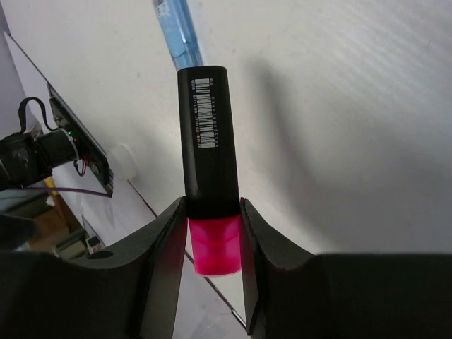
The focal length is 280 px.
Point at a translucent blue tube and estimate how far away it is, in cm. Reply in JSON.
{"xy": [173, 13], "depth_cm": 19.5}
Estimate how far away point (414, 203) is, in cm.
14.5
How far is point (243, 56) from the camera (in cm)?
18.3
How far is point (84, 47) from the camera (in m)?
0.35
